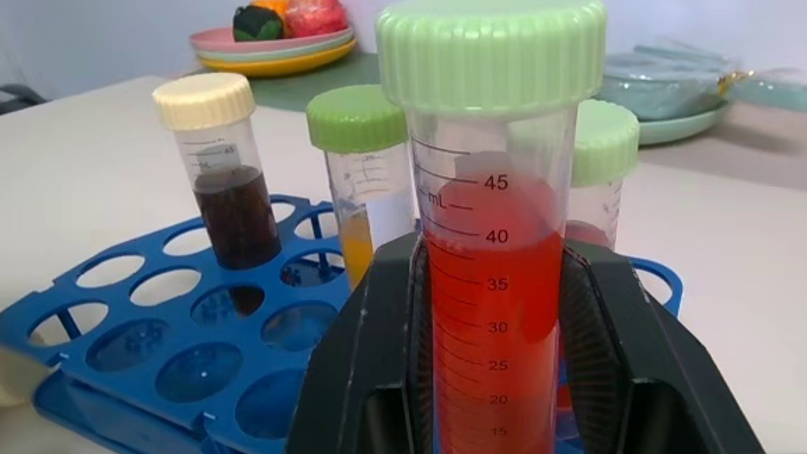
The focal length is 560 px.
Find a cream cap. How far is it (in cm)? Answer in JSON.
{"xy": [213, 98], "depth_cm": 19.0}
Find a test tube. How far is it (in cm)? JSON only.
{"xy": [486, 69], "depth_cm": 6.9}
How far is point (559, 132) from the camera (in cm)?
8.0
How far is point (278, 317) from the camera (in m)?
0.203
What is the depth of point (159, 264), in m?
0.236
